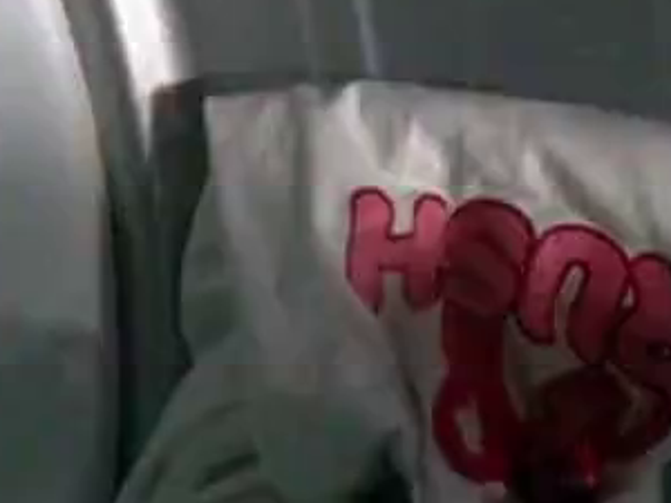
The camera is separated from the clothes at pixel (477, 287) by 15.1 centimetres.
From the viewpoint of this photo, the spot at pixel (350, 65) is 16.2 centimetres away.
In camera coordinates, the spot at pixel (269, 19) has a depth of 16.1 centimetres.
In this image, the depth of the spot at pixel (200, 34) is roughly 16.3 centimetres.
